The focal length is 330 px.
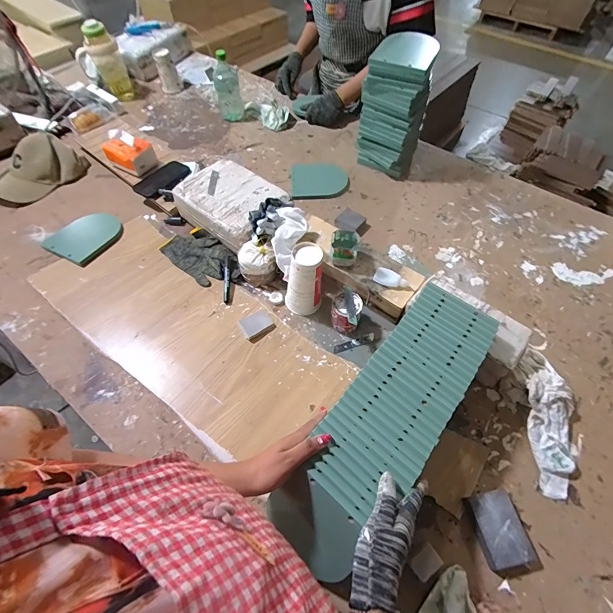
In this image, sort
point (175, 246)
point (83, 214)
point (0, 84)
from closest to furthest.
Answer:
point (175, 246) < point (83, 214) < point (0, 84)

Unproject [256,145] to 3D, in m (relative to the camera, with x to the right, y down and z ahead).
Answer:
(-0.177, -0.575, 1.183)

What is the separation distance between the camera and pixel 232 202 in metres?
0.86

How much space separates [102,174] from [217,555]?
128.8 centimetres

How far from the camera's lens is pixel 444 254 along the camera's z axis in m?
0.89

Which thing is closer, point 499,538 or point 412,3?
point 499,538

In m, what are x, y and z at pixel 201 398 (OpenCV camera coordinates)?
(-0.207, 0.183, 0.657)

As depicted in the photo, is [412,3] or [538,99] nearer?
[412,3]

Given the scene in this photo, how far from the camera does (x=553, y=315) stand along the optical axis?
0.79 metres

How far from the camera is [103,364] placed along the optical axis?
0.69 m

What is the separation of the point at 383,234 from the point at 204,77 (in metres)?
1.10

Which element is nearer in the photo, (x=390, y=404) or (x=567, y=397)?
(x=390, y=404)

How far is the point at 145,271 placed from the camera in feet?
2.81

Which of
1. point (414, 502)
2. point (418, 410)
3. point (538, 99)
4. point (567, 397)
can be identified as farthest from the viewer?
point (538, 99)

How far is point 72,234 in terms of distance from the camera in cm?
91.1

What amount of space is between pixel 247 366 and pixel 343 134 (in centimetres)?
92.1

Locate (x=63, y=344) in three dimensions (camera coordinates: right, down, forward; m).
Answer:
(-0.526, 0.083, 0.720)

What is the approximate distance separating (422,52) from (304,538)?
1.06 m

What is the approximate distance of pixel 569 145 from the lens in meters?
1.91

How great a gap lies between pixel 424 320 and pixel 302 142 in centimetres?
84.6

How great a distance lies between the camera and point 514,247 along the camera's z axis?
0.90 m

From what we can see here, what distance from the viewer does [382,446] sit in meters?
0.47

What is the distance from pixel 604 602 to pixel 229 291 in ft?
2.83
